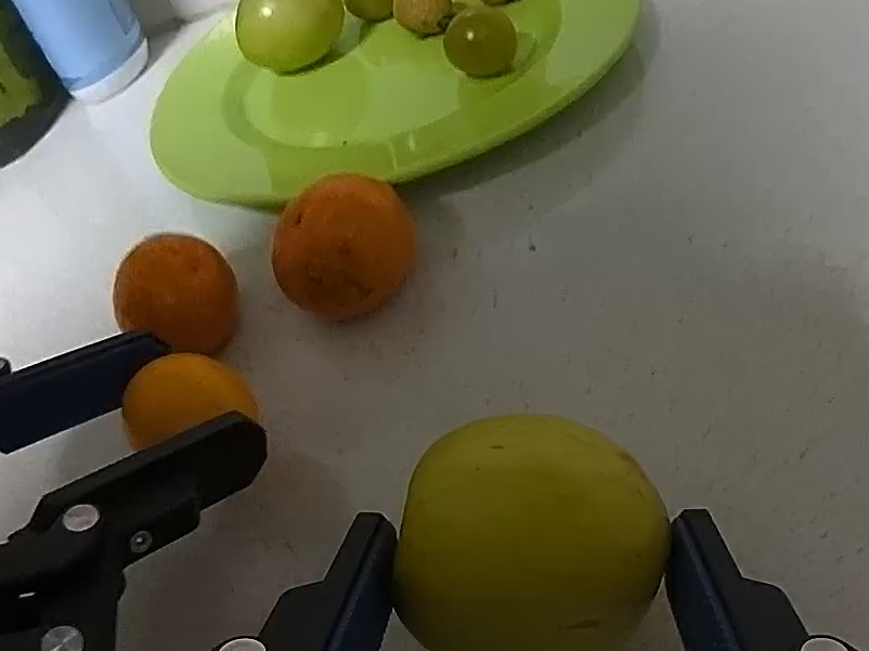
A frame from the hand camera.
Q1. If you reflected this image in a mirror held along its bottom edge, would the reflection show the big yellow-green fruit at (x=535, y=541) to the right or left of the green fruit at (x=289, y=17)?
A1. Right.

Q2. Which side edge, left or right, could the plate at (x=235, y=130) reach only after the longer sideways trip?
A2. Right.

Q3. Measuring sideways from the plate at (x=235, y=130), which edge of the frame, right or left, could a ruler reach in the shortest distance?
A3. Left.

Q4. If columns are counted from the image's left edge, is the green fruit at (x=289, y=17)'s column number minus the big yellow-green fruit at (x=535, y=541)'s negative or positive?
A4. Negative.

